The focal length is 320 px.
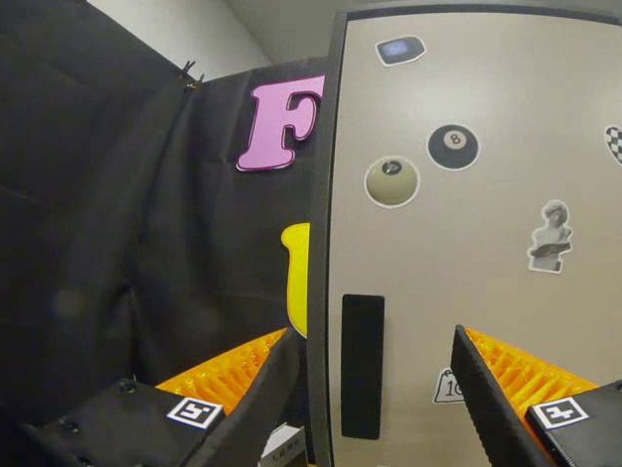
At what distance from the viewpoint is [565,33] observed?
180mm

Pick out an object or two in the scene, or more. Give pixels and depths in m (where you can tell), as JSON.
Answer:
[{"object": "dark vertical handle", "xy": [362, 367]}, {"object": "black billiard-ball sticker", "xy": [453, 148], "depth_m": 0.209}, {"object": "shoe cabinet door", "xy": [514, 269], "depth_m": 0.181}]

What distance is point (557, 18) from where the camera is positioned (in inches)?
7.26

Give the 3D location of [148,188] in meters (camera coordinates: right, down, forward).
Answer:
(-0.518, -0.141, 0.921)

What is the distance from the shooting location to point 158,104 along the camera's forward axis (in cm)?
93.4

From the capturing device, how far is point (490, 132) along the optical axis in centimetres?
20.0

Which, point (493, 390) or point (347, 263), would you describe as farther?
point (347, 263)

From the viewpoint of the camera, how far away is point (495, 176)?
0.637 feet

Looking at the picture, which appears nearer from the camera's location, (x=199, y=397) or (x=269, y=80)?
(x=199, y=397)

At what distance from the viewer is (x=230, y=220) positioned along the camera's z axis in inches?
30.85

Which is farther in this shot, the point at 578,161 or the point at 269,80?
the point at 269,80

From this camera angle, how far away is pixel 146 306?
0.85 metres

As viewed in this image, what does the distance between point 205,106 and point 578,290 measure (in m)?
1.06

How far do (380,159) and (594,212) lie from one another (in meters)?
0.17

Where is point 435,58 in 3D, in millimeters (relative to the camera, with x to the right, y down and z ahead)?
(101, -175, 227)

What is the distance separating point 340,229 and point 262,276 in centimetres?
51.1

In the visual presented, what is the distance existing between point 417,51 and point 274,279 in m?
0.57

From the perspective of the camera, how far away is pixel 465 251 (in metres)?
0.20
